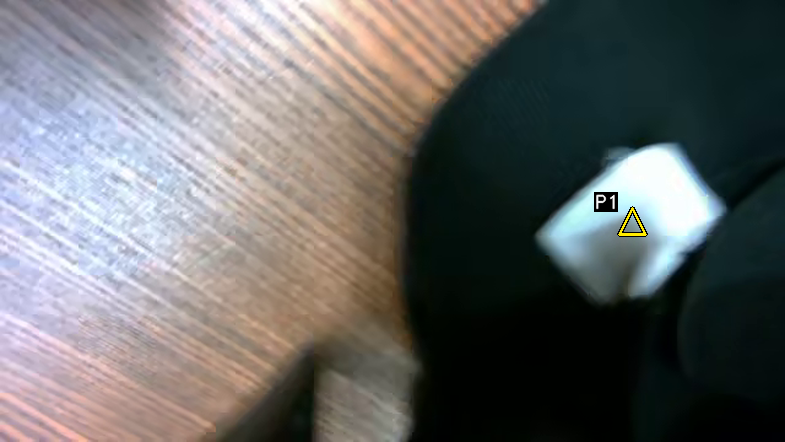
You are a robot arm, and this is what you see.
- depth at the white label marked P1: 8.6 cm
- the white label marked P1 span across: 3.5 cm
